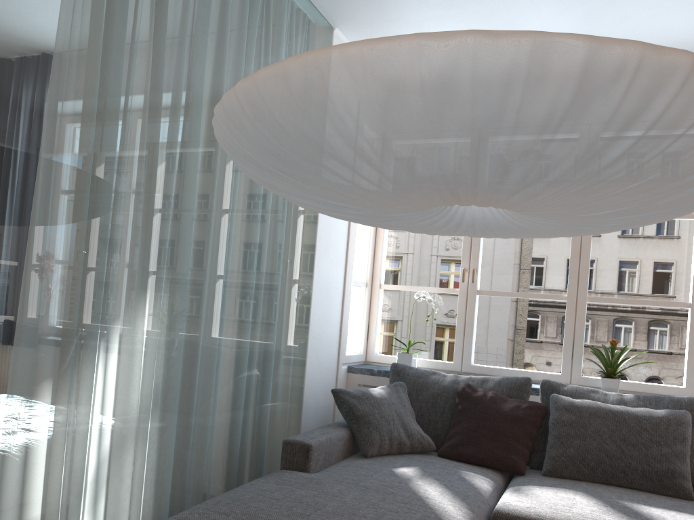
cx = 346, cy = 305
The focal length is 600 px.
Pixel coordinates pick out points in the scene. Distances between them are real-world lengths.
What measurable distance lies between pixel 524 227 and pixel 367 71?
0.89 m

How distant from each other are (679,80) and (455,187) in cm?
47

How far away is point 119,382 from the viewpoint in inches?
81.8

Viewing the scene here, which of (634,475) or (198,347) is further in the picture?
(634,475)

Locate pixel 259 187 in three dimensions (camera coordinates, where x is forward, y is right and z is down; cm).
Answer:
(283, -41, -56)

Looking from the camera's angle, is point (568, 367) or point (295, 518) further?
point (568, 367)

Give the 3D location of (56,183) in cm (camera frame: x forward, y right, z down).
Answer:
(178, -86, -36)

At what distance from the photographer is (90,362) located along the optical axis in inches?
76.8

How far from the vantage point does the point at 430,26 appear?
3.33 m

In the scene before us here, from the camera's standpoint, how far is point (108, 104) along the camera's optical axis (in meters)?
1.95

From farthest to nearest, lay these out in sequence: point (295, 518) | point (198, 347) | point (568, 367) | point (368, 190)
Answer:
point (568, 367), point (198, 347), point (295, 518), point (368, 190)

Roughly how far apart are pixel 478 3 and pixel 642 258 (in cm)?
5623

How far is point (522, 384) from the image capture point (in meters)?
3.31

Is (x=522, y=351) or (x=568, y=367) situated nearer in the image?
(x=568, y=367)

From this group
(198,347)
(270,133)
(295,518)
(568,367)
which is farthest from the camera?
(568,367)

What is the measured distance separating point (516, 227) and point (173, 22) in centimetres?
146

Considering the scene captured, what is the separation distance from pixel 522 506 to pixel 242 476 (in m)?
1.28

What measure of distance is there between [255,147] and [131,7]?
0.99 metres

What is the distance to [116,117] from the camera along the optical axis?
1.98m

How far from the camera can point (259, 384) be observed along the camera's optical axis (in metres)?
2.96

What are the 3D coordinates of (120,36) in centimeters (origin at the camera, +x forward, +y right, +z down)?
(197, -74, -89)

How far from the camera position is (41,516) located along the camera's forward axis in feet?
5.96

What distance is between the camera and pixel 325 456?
9.34 feet
